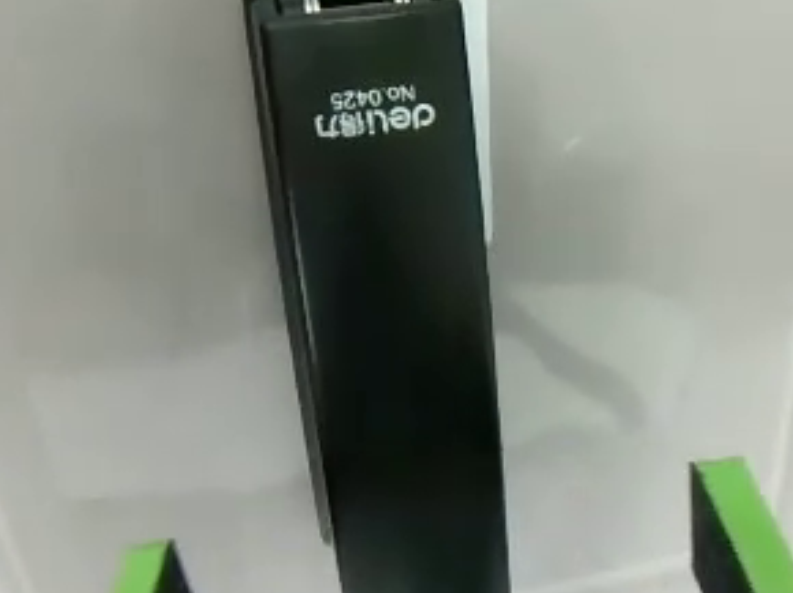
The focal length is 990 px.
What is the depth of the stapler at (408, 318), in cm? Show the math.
Real span ~ 2.8 cm
Edge pixels: (292, 334), (490, 307)
Span in pixels = sqrt((490 - 292)**2 + (334 - 307)**2) = 200 px
Distance from the camera = focal length * real span / span in pixels = 990 * 2.8 / 200 = 13.9 cm
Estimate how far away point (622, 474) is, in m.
0.21
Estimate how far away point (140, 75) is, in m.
0.16
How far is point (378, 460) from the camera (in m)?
0.15
